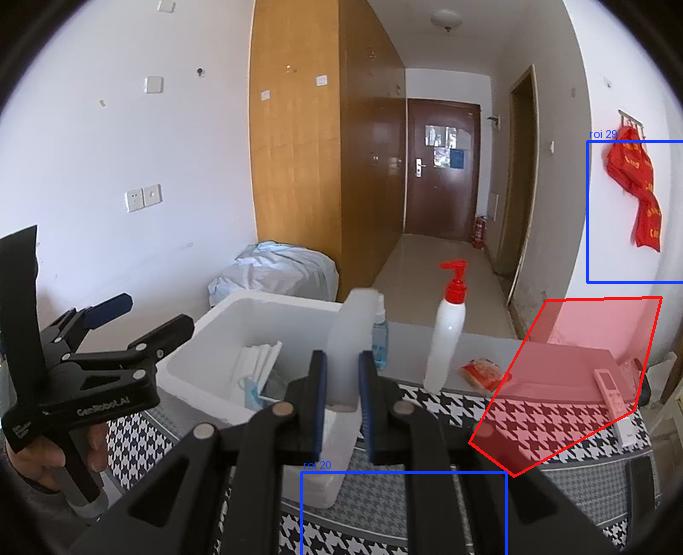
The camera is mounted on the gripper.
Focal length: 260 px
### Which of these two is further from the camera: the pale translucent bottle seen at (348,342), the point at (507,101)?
The point at (507,101).

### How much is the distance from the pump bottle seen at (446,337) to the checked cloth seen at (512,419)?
About 175 mm.

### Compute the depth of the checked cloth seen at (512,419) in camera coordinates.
About 288 mm.

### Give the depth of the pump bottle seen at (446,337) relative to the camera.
About 310 mm.

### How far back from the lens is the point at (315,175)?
About 1305 mm.

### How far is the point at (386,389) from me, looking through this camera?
About 93 mm.

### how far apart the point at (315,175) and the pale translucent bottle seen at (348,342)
About 1348 mm.

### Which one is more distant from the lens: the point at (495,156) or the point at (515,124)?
The point at (495,156).

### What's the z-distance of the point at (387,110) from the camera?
About 1960 mm.

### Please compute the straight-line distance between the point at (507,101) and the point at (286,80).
About 2292 mm.

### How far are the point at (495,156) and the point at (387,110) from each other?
About 1612 mm.

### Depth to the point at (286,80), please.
About 1081 mm.

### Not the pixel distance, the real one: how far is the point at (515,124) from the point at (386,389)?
About 2807 mm.

